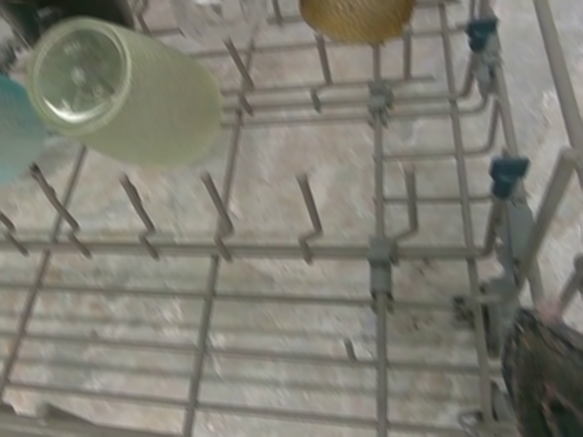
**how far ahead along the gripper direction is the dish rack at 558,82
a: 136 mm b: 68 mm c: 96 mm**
c

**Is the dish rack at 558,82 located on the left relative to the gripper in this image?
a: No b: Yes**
a

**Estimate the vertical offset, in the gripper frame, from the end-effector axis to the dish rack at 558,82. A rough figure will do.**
up: 13 mm

